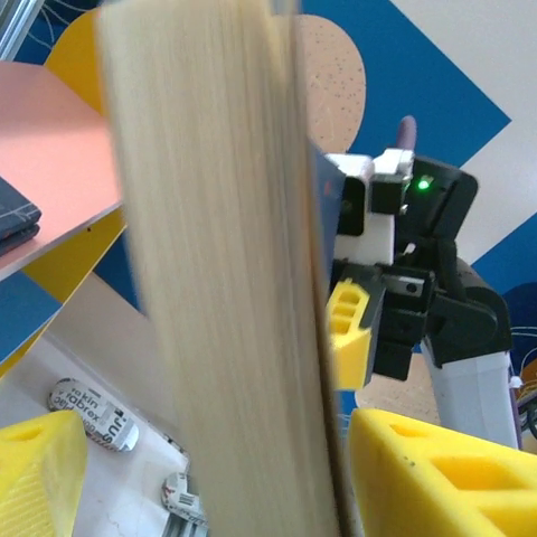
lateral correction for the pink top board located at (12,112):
left
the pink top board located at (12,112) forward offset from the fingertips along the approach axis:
336 mm
